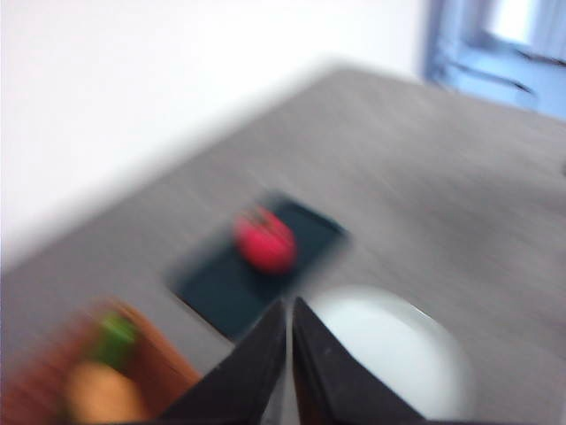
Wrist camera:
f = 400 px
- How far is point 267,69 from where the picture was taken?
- About 102 cm from the camera.
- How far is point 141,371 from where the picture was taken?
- About 49 cm from the camera.
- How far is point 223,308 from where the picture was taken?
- About 56 cm from the camera.
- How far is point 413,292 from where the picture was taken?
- About 57 cm from the camera.
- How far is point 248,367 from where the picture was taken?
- About 8 cm from the camera.
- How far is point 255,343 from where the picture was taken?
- About 9 cm from the camera.
